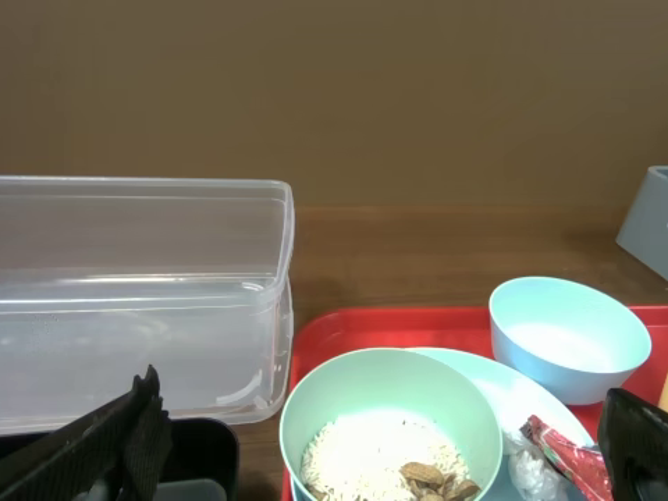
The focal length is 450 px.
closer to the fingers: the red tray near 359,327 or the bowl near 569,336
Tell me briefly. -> closer: the red tray
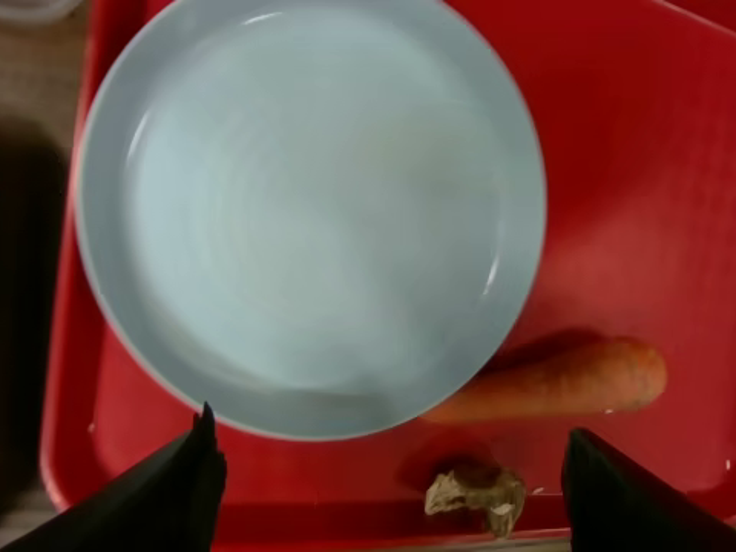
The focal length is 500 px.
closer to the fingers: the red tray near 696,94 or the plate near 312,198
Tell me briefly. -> closer: the plate
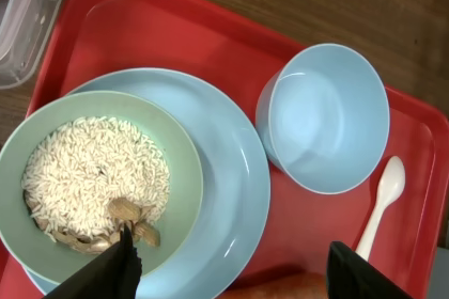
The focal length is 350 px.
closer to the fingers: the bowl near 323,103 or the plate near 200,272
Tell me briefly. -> closer: the plate
